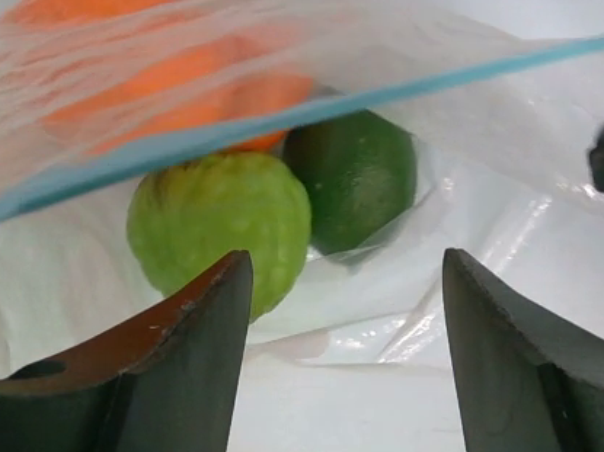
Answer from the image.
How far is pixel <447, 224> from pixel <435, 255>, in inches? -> roughly 0.8 in
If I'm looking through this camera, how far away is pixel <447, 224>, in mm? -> roughly 329 mm
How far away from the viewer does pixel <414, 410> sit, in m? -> roughly 0.350 m
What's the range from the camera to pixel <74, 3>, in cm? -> roughly 23.5 cm
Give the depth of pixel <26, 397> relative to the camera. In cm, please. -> roughly 5.0 cm
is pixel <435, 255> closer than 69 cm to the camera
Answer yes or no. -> yes
